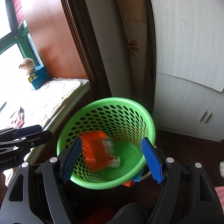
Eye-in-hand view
The crumpled white scrap at (115, 162) appears at a camera distance of 40 cm.
The point at (48, 86) appears at a camera distance of 43 cm.
Measured in 3D, the distance from the point at (48, 86) to the crumpled white scrap at (115, 162) is 45 cm.
The distance from the point at (154, 108) to the point at (42, 113) is 60 cm.
